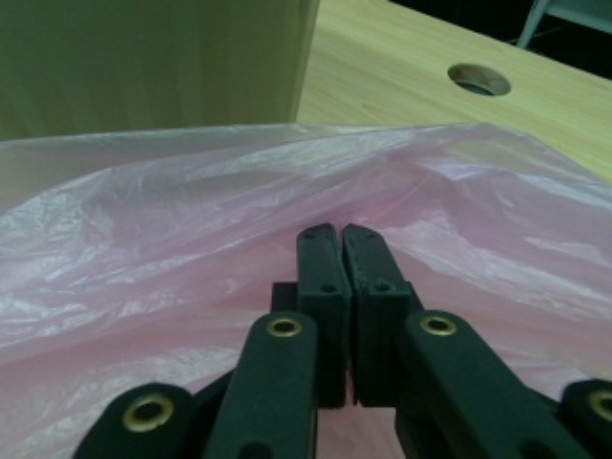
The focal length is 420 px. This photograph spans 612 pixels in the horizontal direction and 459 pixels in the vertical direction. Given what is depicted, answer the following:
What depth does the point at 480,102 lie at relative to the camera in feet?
0.98

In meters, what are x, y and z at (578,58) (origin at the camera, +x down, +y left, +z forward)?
(-0.705, -1.122, 1.706)

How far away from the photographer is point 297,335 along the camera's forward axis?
68 mm

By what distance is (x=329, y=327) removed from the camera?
0.254 ft

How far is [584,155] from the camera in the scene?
10.57 inches

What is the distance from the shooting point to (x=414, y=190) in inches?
6.49

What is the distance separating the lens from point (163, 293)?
141 mm

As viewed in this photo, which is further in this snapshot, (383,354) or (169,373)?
(169,373)

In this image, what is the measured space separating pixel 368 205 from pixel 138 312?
9.1cm

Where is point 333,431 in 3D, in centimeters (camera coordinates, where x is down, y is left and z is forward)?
(6.2, -0.9, 12.8)

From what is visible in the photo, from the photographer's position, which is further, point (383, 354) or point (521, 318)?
point (521, 318)

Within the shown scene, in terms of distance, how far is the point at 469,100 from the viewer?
0.980 feet

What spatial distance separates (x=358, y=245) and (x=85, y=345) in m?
0.09

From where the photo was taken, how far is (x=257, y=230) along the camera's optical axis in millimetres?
150

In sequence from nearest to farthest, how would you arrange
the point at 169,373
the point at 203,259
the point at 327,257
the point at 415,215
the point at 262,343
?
the point at 262,343 < the point at 327,257 < the point at 169,373 < the point at 203,259 < the point at 415,215

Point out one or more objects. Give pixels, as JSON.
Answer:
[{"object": "green bin", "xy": [100, 58]}, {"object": "thin pink film", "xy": [138, 249]}]

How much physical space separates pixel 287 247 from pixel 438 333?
8.7cm

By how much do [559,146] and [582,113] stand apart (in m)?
0.06
